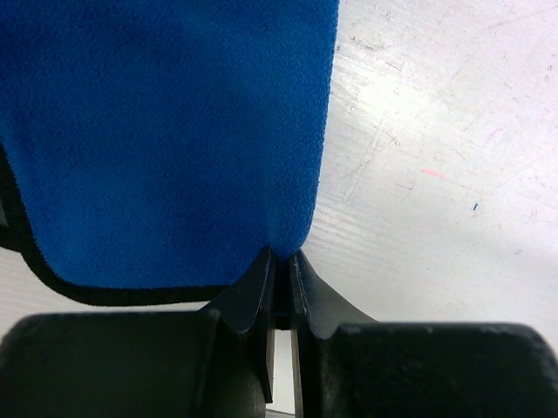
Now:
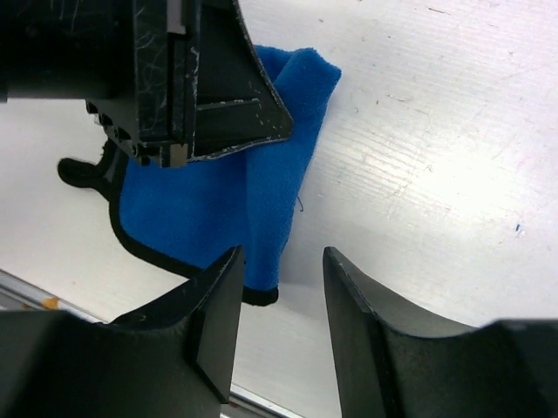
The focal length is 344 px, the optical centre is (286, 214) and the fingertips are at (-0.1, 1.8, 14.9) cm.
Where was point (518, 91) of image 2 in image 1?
[503, 46]
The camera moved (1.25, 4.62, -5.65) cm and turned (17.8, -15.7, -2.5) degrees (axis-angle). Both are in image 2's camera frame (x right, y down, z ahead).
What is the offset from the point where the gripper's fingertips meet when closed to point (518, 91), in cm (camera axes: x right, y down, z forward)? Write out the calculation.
Same point in image 1: (503, 46)
Lens distortion: small
Corrected for the turn = (503, 46) rotated by (-17.8, 15.7, 2.5) degrees = (638, 153)
Parallax in x = 638 − 518 = 120 px
Pixels from centre = 638 − 286 = 352 px
Depth = (focal length × move right − pixels from centre × move ahead) / parallax = (344 × 1.25 − 352 × (-5.65)) / 120 = (430 − (-1988.8)) / 120 = 2418.8 / 120 = 20.2 cm
Right of the camera ≈ 13.9 cm
Down from the camera ≈ -7.3 cm
Offset = (right, down, depth) − fingertips = (13.9, -7.3, 20.2) − (-0.1, 1.8, 14.9) = (14.0, -9.1, 5.3) cm
Between the fingers? no
